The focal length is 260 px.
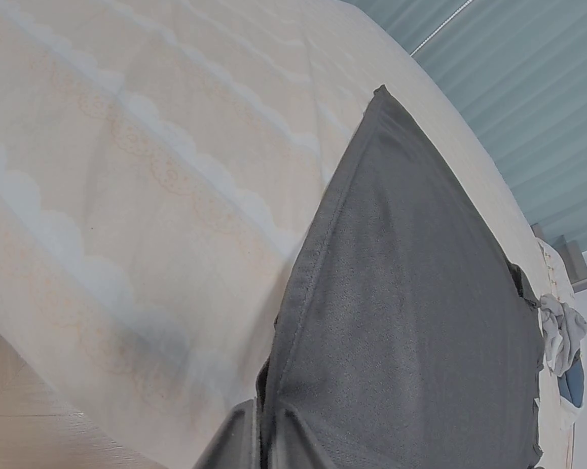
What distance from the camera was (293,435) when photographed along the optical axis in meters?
0.06

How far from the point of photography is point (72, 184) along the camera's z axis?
90 millimetres

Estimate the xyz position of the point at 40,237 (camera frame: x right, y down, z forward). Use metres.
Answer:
(-0.100, -0.002, 0.077)

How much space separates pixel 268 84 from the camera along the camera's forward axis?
204 mm

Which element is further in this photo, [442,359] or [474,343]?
[474,343]

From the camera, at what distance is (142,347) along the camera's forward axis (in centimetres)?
8.5

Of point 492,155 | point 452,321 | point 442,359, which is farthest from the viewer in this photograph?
point 492,155

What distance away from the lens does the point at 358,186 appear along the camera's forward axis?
0.21 m

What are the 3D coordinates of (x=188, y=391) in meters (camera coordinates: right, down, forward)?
(-0.041, 0.062, 0.087)

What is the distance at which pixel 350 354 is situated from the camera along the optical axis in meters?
0.14

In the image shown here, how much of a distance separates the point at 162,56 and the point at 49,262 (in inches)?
6.11

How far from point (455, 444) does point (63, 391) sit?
0.924ft

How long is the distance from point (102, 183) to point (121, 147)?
2.3 cm

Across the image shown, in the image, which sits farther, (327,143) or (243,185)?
(327,143)

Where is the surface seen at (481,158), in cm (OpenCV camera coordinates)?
(66.5, -28.2, 82.9)

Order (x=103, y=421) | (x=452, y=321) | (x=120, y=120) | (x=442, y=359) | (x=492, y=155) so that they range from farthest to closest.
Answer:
(x=492, y=155) → (x=452, y=321) → (x=442, y=359) → (x=120, y=120) → (x=103, y=421)

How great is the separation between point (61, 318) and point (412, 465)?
0.22 m

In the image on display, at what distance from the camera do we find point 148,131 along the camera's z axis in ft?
0.40

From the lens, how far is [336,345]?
0.13 metres

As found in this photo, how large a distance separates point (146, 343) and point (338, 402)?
98 millimetres

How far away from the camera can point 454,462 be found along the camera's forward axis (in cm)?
15.4

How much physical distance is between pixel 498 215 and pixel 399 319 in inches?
24.25

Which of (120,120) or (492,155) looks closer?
(120,120)
